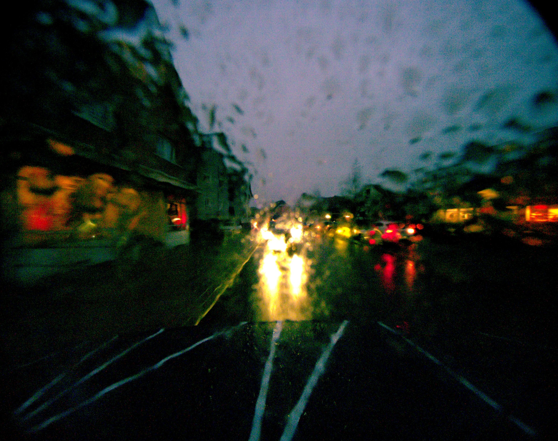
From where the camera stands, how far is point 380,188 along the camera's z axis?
148ft

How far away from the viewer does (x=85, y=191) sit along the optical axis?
6.36m

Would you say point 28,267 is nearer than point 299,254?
Yes

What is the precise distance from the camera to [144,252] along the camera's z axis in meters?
8.78

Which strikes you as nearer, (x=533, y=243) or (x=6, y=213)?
(x=6, y=213)

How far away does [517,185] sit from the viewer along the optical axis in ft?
70.8

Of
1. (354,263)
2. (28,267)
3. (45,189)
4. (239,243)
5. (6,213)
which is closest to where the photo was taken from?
(6,213)

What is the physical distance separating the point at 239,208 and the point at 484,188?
3318 cm

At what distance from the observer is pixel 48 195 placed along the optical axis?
523cm

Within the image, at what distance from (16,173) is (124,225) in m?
3.07

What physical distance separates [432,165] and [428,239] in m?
23.5

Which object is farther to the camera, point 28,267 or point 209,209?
point 209,209

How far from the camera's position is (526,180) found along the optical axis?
21.0m

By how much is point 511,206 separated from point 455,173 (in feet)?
27.1

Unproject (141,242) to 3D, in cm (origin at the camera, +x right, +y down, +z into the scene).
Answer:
(-660, 94, 932)

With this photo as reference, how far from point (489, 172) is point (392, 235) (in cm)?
2314

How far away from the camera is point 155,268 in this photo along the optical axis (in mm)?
6712

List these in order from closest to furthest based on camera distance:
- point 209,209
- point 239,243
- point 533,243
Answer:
1. point 533,243
2. point 239,243
3. point 209,209

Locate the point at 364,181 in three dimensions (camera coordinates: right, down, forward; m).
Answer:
(7.05, -3.47, 16.43)

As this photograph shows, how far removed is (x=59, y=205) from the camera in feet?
18.3

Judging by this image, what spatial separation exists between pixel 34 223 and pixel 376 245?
1464cm

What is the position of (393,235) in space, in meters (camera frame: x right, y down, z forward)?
(6.20, 0.72, 10.69)

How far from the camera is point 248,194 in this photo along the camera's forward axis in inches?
1429
